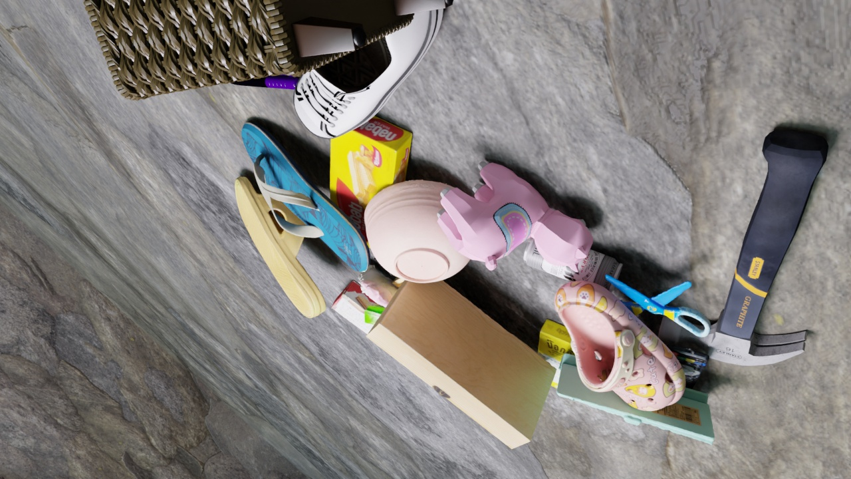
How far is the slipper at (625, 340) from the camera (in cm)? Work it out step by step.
Edge pixels: (558, 288), (676, 403)
Real size across the view ≈ 18.4 cm
Size in the image = √((676 - 558)² + (403 - 288)²) = 165 px
Focal length ≈ 610 px
Distance from the camera = focal length · real size / size in the image = 610 · 18.4 / 165 = 68.0 cm
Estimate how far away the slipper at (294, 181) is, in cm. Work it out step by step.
Edge pixels: (241, 134), (368, 268)
Real size across the view ≈ 25.6 cm
Size in the image = √((368 - 241)² + (268 - 134)²) = 185 px
Distance from the camera = focal length · real size / size in the image = 610 · 25.6 / 185 = 84.4 cm
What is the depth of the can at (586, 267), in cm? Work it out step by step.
Edge pixels: (523, 253), (620, 273)
Real size across the view ≈ 11.5 cm
Size in the image = √((620 - 523)² + (273 - 253)²) = 99 px
Distance from the camera = focal length · real size / size in the image = 610 · 11.5 / 99 = 70.9 cm
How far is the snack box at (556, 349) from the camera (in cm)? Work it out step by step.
Edge pixels: (546, 319), (556, 387)
Real size across the view ≈ 10.2 cm
Size in the image = √((556 - 546)² + (387 - 319)²) = 69 px
Distance from the camera = focal length · real size / size in the image = 610 · 10.2 / 69 = 90.2 cm
